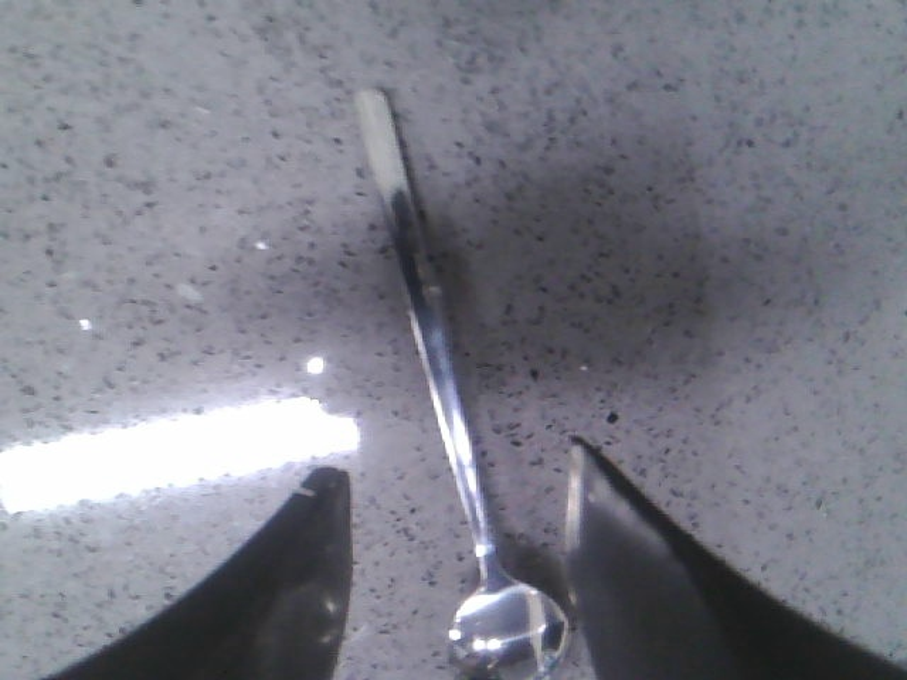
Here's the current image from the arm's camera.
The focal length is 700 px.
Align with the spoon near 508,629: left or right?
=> right
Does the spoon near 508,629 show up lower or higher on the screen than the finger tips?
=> lower
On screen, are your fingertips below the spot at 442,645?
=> no
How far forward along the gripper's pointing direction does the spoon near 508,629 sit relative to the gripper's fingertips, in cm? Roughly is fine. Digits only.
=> 7
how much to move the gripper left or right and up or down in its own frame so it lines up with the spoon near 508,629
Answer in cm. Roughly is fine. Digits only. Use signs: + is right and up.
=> [1, -9]
